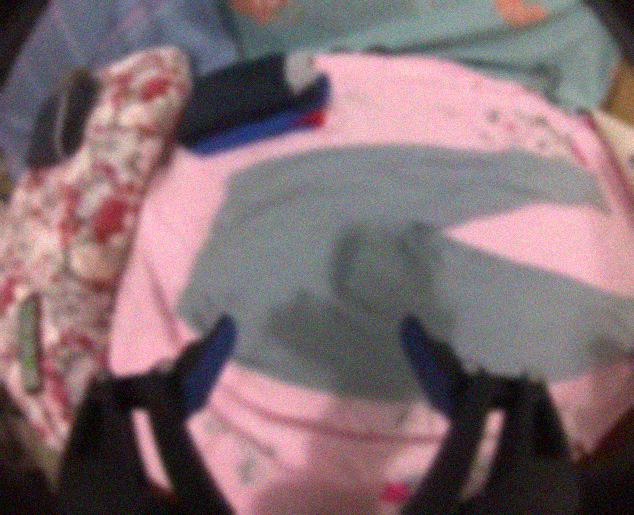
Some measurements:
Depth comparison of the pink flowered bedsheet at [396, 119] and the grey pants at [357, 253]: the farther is the pink flowered bedsheet.
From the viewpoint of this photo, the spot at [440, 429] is 15 centimetres away.
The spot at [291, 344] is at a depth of 21 centimetres.
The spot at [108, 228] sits 26 centimetres from the camera.
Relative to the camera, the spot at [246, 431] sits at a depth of 18 centimetres.
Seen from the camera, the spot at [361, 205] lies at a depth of 27 centimetres.
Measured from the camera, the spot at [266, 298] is 23 centimetres away.
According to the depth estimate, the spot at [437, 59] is 36 centimetres from the camera.
